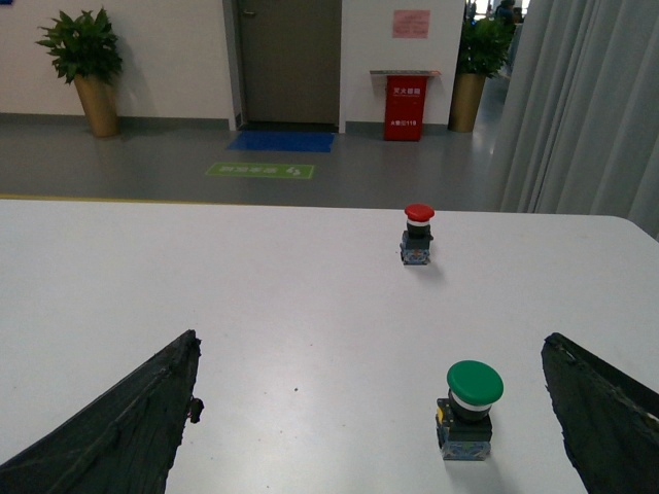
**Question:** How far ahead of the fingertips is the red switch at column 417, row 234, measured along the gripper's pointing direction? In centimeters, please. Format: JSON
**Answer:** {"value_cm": 38.6}

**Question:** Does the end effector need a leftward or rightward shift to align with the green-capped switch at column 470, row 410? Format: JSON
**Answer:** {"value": "right"}

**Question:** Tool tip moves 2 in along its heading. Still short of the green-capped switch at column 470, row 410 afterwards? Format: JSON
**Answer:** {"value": true}

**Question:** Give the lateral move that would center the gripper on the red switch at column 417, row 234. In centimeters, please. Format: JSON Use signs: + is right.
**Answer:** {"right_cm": 10.1}

